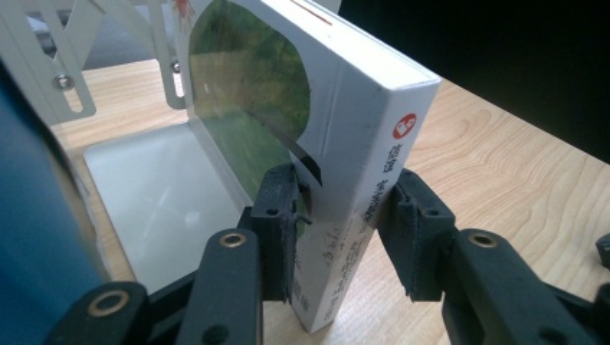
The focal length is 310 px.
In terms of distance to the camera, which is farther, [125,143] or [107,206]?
[125,143]

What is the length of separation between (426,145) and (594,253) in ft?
0.437

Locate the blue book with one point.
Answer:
[35,216]

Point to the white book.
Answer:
(360,144)

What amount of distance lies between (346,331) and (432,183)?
5.25 inches

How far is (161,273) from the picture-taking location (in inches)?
6.18

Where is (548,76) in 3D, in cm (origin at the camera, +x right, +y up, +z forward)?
(37.0, 14.6, 47.1)

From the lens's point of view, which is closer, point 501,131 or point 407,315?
point 407,315

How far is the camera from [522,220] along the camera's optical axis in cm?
22.0

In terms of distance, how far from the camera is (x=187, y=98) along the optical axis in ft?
0.737

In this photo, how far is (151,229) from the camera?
0.174 m

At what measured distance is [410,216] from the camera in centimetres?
7.5

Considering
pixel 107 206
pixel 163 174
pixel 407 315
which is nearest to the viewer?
pixel 407 315

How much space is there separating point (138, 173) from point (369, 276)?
15.8 centimetres

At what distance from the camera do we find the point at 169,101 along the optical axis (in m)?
0.231

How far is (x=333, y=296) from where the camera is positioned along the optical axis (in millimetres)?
113

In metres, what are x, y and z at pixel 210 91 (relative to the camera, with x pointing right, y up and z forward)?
(-0.053, 0.045, 0.174)

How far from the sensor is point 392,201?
0.085 meters

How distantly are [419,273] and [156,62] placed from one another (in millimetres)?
328
